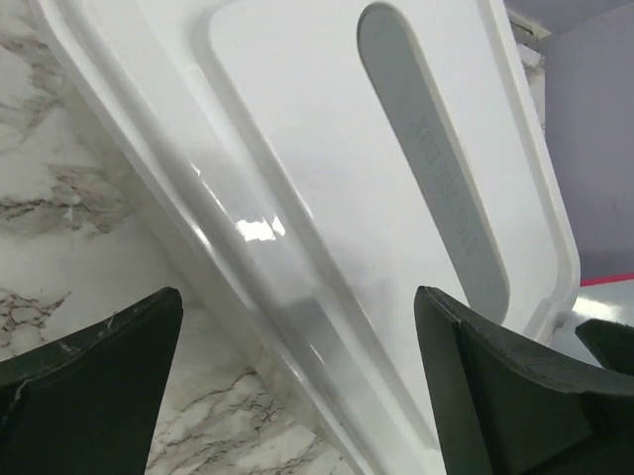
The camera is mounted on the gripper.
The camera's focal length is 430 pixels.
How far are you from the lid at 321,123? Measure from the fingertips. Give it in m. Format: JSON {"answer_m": 0.061}
